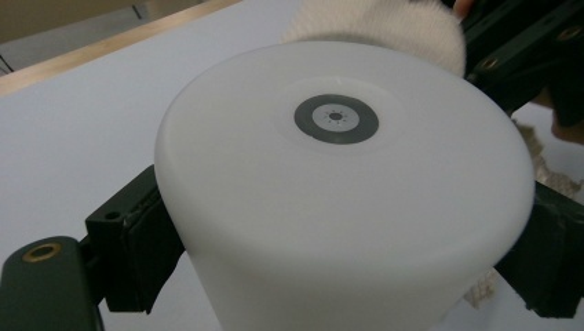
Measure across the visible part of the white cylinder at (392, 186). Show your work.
Actual size ≈ 7.5 cm
Edge pixels: (159, 186), (533, 186)
Apparent size = 533 - 159 = 374 px
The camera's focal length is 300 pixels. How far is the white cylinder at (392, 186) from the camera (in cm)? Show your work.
Distance = focal length × actual size / apparent size = 300 × 7.5 / 374 = 6.0 cm
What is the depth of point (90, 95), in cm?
29.3
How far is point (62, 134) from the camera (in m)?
0.252
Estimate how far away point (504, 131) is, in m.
0.067
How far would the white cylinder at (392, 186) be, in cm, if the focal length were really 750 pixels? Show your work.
Distance = focal length × actual size / apparent size = 750 × 7.5 / 374 = 15.0 cm
